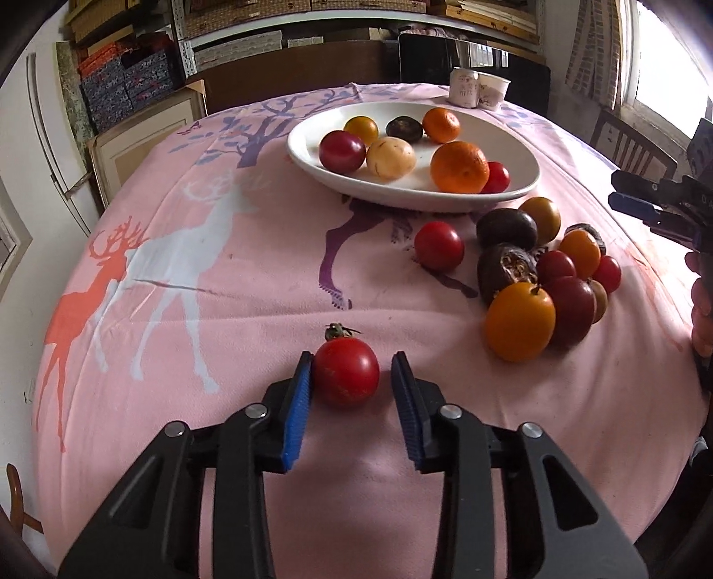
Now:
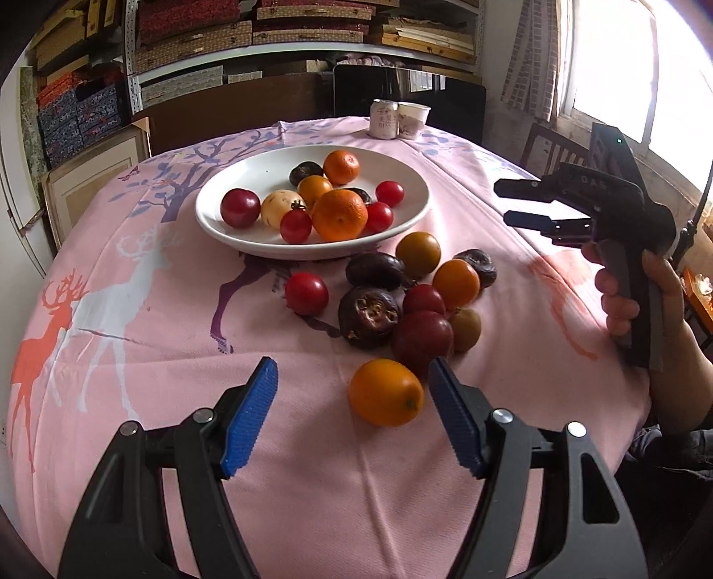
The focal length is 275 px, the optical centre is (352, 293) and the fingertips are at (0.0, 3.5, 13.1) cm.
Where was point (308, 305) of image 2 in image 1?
[444, 257]
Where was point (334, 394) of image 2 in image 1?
[479, 361]
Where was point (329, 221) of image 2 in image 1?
[454, 171]
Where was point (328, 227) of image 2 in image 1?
[453, 179]
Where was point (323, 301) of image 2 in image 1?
[460, 255]
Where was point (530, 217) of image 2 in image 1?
[634, 204]
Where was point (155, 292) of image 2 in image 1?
[238, 237]
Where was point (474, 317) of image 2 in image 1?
[600, 290]
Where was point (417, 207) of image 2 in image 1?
[532, 173]
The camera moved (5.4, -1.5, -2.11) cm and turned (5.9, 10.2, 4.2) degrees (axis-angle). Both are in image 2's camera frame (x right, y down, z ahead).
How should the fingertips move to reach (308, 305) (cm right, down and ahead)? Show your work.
Match in image 1: (444, 257)
Lens distortion: small
Corrected for the turn = (444, 257) rotated by (-5.9, -10.2, -4.2) degrees = (390, 282)
Parallax in x = 390 - 308 = 82 px
Pixels from centre = 390 - 352 = 38 px
Depth = (focal length · move right - pixels from centre · move ahead) / parallax = (275 · 5.4 - 38 · (-2.11)) / 82 = (1485 - (-80.18)) / 82 = 1565.18 / 82 = 19.1 cm
Right of the camera = (x - centre x) · depth / focal length = (308 - 352) · 19.1 / 275 = -3.1 cm
Down from the camera = (y - centre y) · depth / focal length = (305 - 293) · 19.1 / 275 = 0.8 cm
Offset = (right, down, depth) - fingertips = (-3.1, 0.8, 19.1) - (0.0, 3.5, 13.1) = (-3.1, -2.7, 6.0) cm
Is that point where the fingertips would close? no
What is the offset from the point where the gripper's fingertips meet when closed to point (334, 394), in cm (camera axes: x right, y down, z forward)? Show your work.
Match in image 1: (479, 361)
Lens distortion: too large to triangulate
Depth ≈ 15.2 cm
Right of the camera ≈ -1.0 cm
Down from the camera ≈ 5.9 cm
Offset = (right, down, depth) - fingertips = (-1.0, 5.9, 15.2) - (0.0, 3.5, 13.1) = (-1.0, 2.4, 2.1) cm
Is that point where the fingertips would close? no
